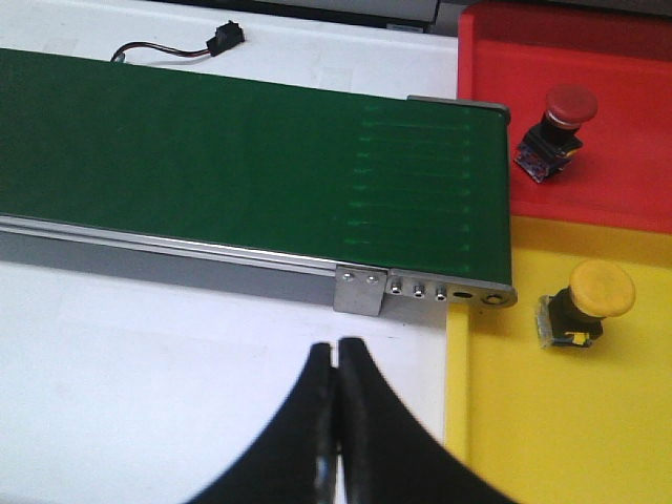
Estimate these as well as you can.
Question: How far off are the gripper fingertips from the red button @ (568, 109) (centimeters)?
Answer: 34.0 centimeters

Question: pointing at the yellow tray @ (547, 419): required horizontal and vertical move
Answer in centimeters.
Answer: right: 13.8 centimeters / down: 15.8 centimeters

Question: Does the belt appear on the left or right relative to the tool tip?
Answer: left

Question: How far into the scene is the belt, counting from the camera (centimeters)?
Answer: 36.3 centimeters

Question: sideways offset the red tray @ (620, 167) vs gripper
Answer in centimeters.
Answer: right: 24.9 centimeters

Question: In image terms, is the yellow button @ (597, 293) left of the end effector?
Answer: nope

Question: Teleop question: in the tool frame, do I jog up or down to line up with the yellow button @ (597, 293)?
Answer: down

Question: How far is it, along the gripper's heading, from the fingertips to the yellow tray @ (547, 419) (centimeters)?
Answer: 17.6 centimeters

